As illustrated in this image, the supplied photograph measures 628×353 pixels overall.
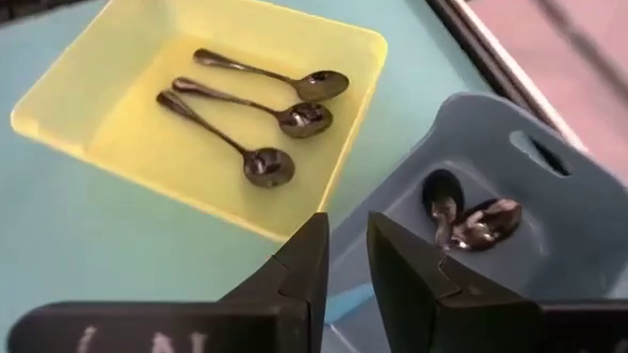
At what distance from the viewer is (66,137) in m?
0.305

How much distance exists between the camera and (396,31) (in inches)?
14.05

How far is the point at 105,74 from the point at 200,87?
0.086m

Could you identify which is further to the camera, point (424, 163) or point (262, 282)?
point (424, 163)

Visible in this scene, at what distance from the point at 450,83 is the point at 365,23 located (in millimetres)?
112

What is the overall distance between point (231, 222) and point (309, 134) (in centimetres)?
9.9

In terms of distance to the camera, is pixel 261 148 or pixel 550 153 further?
pixel 261 148

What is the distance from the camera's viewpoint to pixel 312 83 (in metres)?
0.320

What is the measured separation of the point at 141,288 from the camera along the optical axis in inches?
10.86

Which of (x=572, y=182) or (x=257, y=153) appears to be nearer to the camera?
(x=572, y=182)

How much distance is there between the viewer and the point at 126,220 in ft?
0.978

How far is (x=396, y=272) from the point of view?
81mm

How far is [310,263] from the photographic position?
2.81 inches

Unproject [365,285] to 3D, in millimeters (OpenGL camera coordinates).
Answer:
(37, -79, -252)

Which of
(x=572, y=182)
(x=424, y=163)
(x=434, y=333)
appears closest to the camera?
(x=434, y=333)

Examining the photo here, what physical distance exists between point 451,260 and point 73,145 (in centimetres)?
34.4

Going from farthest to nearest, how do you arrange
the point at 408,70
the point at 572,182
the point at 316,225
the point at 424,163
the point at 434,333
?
1. the point at 408,70
2. the point at 424,163
3. the point at 572,182
4. the point at 316,225
5. the point at 434,333

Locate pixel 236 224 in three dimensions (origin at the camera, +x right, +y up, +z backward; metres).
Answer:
(-0.064, -0.040, -0.290)

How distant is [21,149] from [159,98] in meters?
0.137

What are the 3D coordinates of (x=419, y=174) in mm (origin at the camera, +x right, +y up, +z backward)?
(88, 2, -284)

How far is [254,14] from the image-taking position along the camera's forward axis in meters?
0.315

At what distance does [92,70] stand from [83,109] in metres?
0.035

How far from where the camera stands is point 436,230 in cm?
27.2
